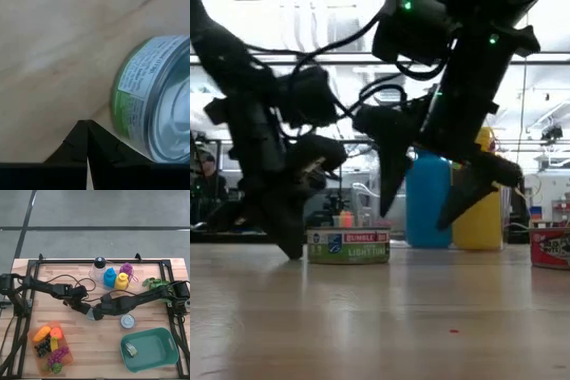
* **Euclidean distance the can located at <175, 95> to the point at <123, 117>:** 3.2 cm
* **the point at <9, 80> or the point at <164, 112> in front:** The point at <9, 80>
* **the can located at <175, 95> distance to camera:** 10.5 cm
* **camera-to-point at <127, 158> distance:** 6.3 cm
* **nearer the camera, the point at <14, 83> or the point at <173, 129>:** The point at <14, 83>
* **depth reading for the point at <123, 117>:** 10.2 cm
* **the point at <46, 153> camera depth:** 9.3 cm
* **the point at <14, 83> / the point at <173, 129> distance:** 9.8 cm
